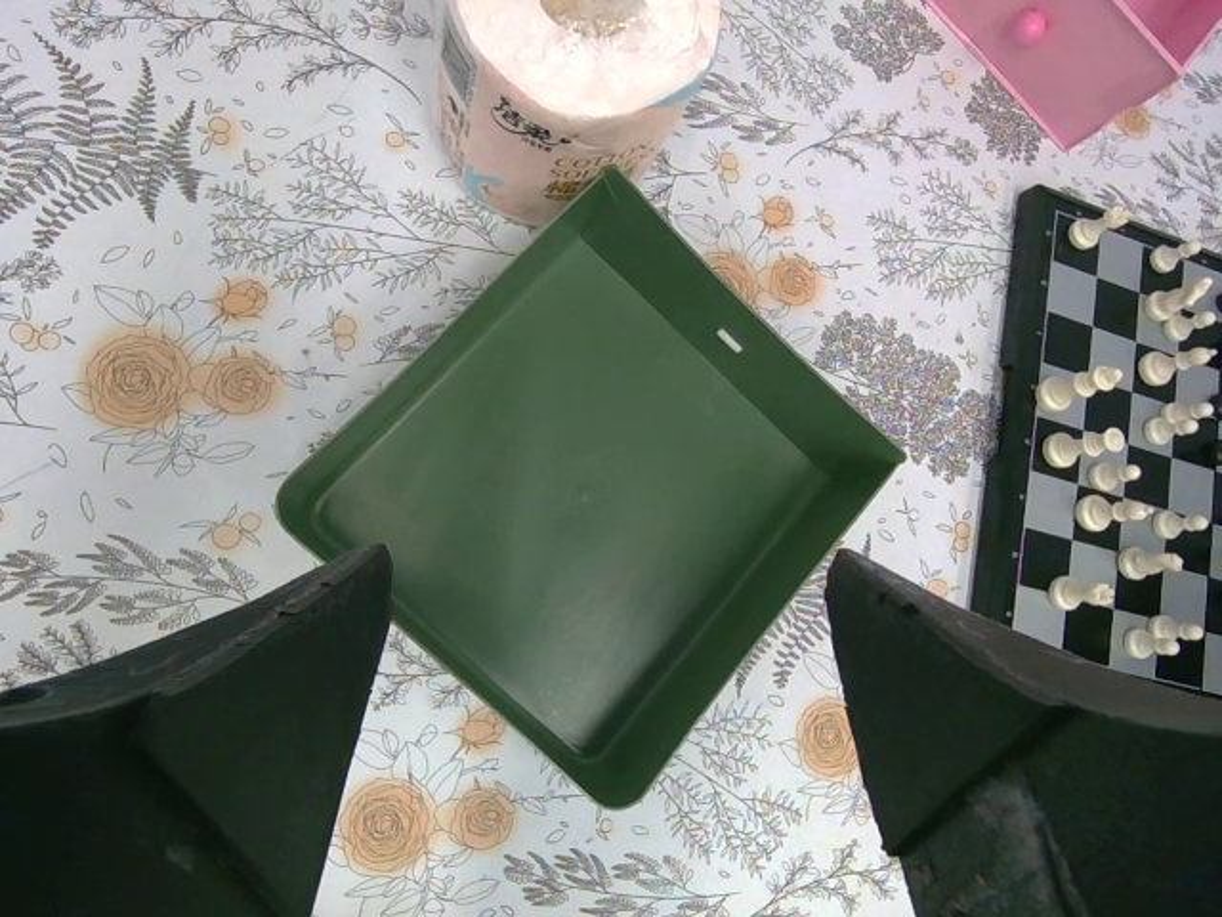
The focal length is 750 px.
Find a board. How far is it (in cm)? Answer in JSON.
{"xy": [1075, 316], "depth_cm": 42.5}
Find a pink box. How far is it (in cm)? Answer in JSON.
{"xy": [1079, 62], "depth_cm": 41.9}
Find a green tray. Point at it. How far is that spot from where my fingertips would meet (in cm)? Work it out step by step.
Where the fingertips would meet: pixel (604, 562), depth ≈ 14.9 cm
Green tray: pixel (604, 478), depth ≈ 36.0 cm
Ahead = object depth - fingertip depth = 36.0 - 14.9 = 21.1 cm
Right of the fingertips ≈ -0.3 cm
Down from the fingertips ≈ -1.3 cm
Distance = sqrt(ahead^2 + right^2 + down^2) = sqrt(21.1^2 + (-0.3)^2 + (-1.3)^2) = 21.1 cm
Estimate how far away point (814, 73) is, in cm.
42.5
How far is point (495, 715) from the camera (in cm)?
33.5
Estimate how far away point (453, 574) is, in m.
0.337
